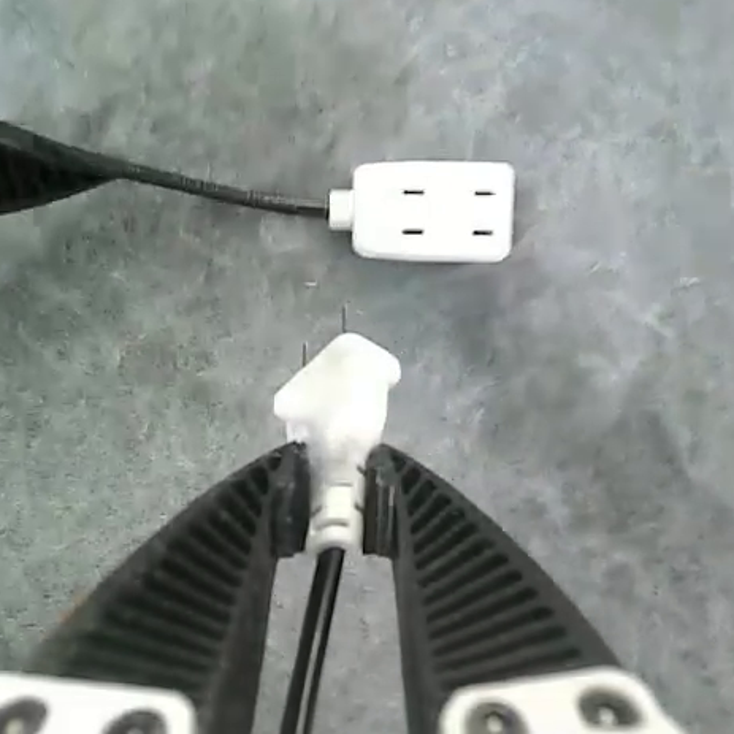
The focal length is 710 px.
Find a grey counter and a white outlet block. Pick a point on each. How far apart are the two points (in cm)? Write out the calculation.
Grey counter: pixel (661, 386), depth ~ 25.8 cm
White outlet block: pixel (431, 211), depth ~ 22.2 cm
Difference across the image ~ 10.1 cm
Depth difference = 25.8 - 22.2 = 3.6 cm
Distance = sqrt(difference across the image**2 + depth difference**2) = sqrt(10.1**2 + 3.6**2) = 10.7 cm
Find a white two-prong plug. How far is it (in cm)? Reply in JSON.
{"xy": [340, 389], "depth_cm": 13.0}
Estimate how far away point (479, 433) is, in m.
0.249
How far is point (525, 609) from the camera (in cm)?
9.0
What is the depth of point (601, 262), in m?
0.251
